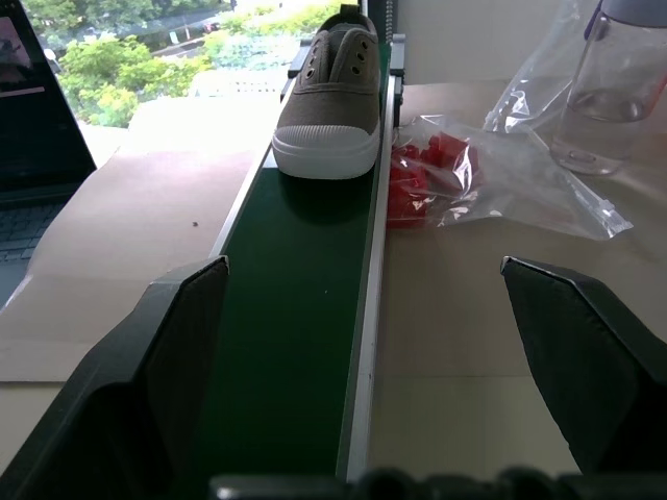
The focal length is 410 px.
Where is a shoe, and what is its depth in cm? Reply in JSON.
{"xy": [327, 130], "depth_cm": 24.4}
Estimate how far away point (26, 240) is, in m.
0.442
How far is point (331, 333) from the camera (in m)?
0.174
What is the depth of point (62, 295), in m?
0.291
